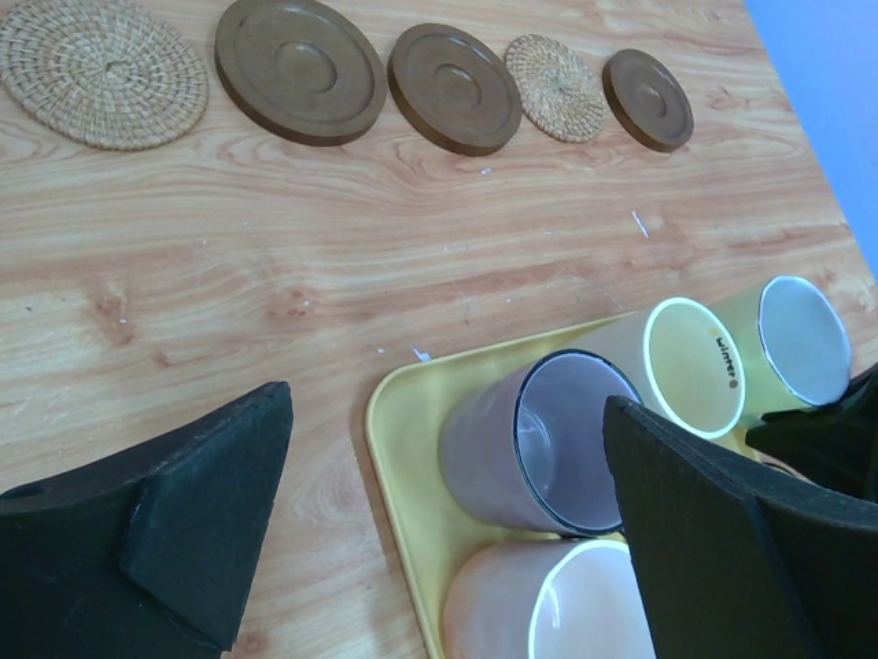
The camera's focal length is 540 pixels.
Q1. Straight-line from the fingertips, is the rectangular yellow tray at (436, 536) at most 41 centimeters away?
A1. Yes

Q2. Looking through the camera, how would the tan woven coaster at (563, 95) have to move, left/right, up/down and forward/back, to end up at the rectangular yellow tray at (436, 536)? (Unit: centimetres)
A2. Left 10.6 centimeters / down 31.9 centimeters / back 16.3 centimeters

